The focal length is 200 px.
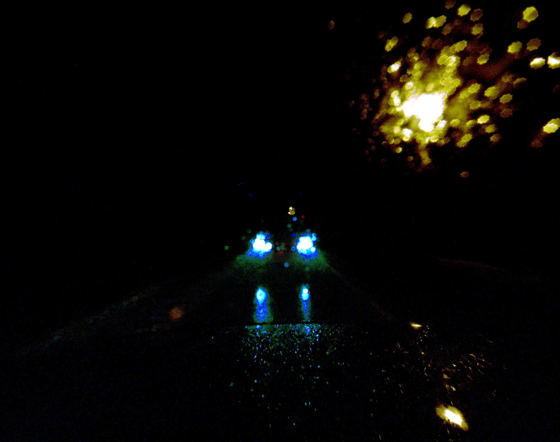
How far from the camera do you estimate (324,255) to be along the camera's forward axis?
32.0 ft

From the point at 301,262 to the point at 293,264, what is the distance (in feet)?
0.84

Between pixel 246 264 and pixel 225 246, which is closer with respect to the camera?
pixel 246 264

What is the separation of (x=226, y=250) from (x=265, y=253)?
21.8ft

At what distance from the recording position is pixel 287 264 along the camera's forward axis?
20.1 ft

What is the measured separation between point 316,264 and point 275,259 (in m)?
2.24

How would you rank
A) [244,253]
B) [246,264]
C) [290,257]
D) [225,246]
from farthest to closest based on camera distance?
[225,246] → [244,253] → [246,264] → [290,257]

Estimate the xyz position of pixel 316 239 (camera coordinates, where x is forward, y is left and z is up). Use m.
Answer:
(18.93, -3.37, -1.55)

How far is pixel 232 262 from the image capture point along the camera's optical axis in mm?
8413

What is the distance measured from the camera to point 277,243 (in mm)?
6283

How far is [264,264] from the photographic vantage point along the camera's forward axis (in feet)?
19.8

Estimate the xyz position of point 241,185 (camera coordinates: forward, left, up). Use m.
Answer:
(41.83, 8.38, 7.92)

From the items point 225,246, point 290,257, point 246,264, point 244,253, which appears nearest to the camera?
point 290,257

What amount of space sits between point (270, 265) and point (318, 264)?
242 cm

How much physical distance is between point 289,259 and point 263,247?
0.89m

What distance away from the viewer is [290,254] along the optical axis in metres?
6.28

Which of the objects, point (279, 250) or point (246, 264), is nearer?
point (279, 250)

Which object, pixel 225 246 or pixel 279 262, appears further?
pixel 225 246

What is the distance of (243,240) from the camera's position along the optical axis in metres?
17.9

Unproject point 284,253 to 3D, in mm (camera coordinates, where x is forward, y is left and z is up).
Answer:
(6141, -119, -937)

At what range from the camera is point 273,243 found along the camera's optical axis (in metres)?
6.41

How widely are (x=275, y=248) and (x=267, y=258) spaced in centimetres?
37

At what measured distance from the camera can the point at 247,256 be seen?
969 centimetres
